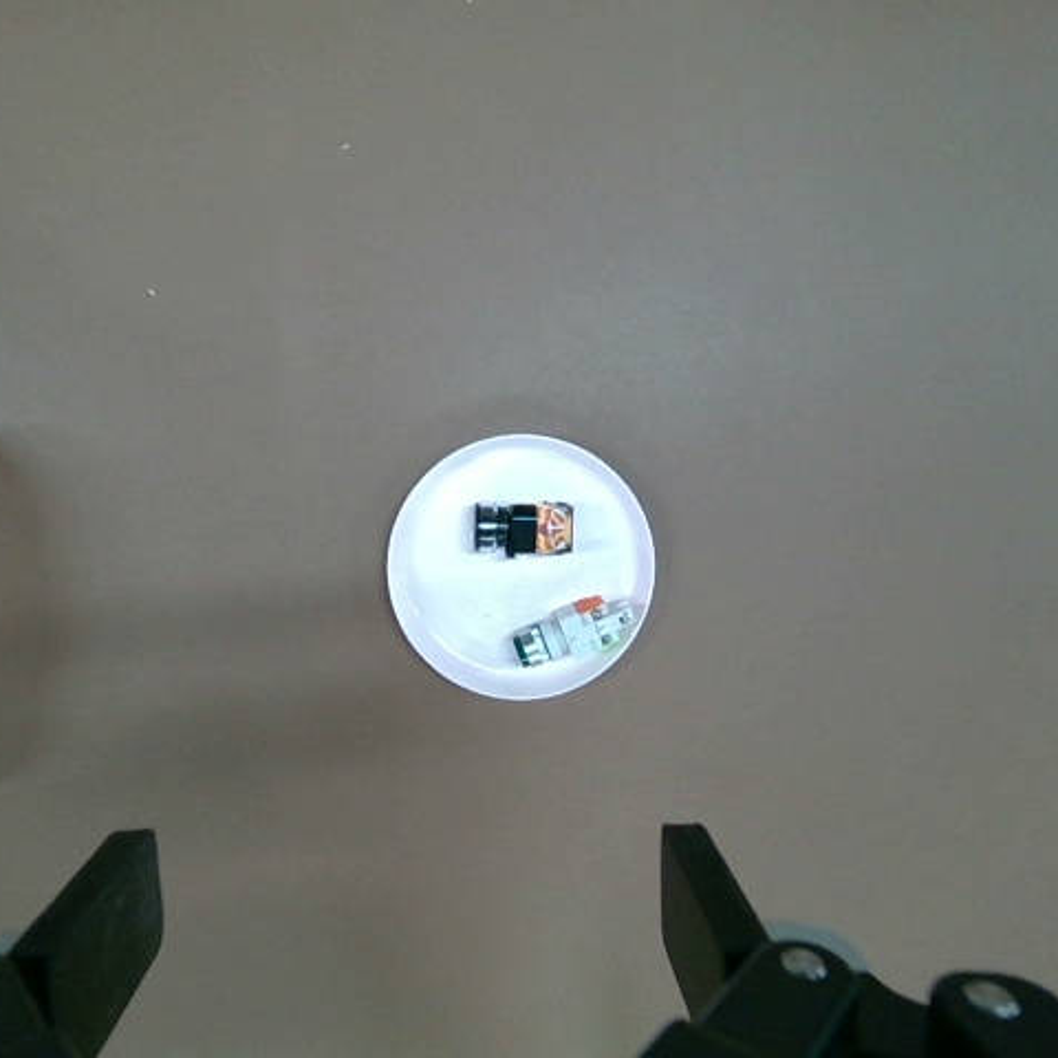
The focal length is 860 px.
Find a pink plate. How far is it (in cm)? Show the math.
Position in the image: (463, 594)
Edges: (386, 567), (653, 567)
Apparent span = 653 - 386 = 267 px
Actual span ≈ 18.7 cm
Distance from the camera = focal length · actual span / apparent span = 860 · 18.7 / 267 = 60.2 cm
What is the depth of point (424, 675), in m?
0.62
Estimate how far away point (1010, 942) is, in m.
0.63
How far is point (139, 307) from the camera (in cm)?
59.6
